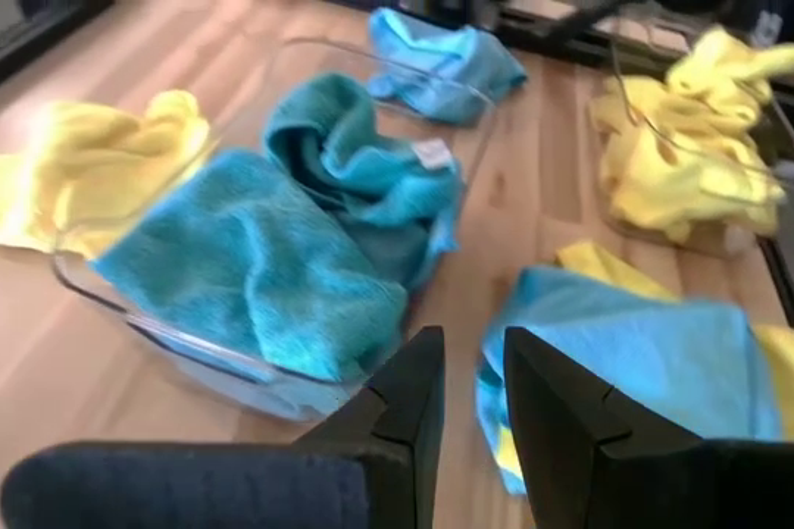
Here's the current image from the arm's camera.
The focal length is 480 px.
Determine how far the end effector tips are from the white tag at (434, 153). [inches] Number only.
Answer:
8.1
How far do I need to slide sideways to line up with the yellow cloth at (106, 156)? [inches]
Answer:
10.3 to the left
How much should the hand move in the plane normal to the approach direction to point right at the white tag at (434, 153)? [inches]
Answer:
0.5 to the left and 0.9 up
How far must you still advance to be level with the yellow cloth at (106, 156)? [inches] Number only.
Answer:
10.6
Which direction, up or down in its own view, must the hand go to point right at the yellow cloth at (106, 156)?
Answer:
up
